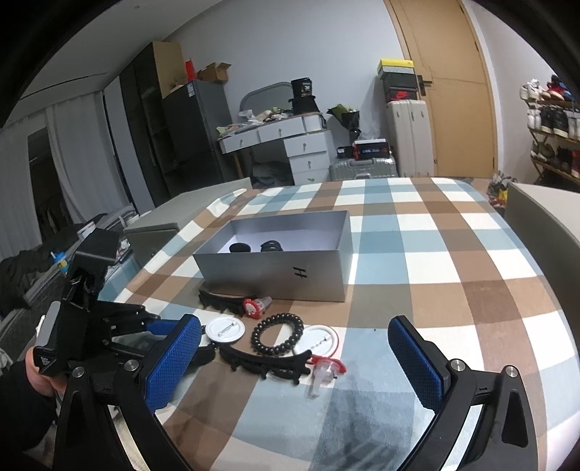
Question: Along the viewing direction, how far away is pixel column 124, row 238? A rough figure will do. Don't use digits.
Answer: Ninety-eight centimetres

Question: How far is pixel column 256, row 437 from where the picture was taken? A rough figure will do. Don't use digits.
Answer: Twelve centimetres

Question: So which is further, pixel column 445, row 353 or pixel column 156, row 179?
Answer: Pixel column 156, row 179

Question: i need the depth for pixel column 415, row 91
A rough figure will do. Don't use digits.
Answer: One hundred nineteen centimetres

Question: Let me know the depth of pixel column 160, row 231. A rough figure will do. Don't use digits.
Answer: Fifty-four centimetres

